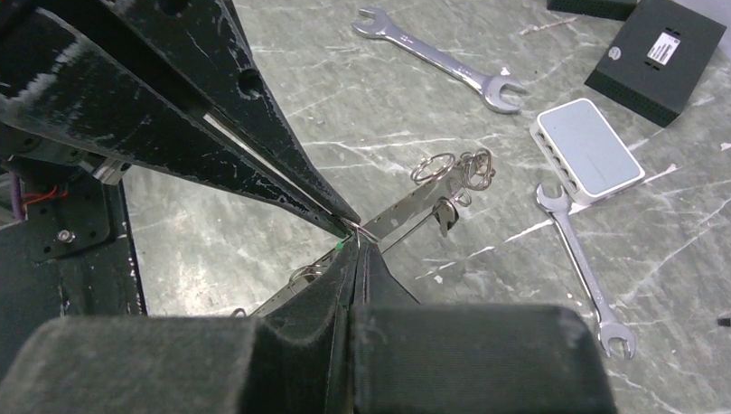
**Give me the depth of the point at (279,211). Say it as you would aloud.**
Thirty-nine centimetres

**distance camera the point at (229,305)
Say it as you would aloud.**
Thirty-six centimetres

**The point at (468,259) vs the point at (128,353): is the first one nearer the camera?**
Nope

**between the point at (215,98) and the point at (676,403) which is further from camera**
The point at (676,403)

